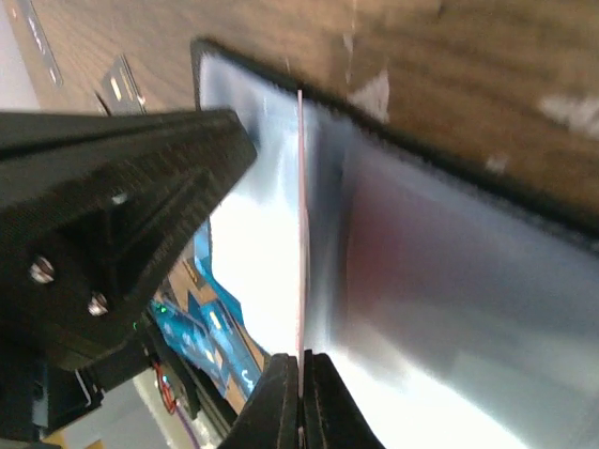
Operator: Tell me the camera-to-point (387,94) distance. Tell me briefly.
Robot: Roughly 8.8 centimeters from the viewpoint.
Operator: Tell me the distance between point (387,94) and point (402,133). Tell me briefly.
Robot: I'd say 0.9 centimeters.
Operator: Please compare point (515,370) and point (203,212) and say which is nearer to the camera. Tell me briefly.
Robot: Point (515,370) is closer.
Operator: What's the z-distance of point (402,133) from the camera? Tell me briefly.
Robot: Around 8.9 centimeters.
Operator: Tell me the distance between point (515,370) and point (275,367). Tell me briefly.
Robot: About 4.7 centimeters apart.
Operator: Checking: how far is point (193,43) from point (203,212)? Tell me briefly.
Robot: I get 6.3 centimeters.
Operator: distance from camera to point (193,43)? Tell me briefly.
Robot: It's 14.4 centimeters away.
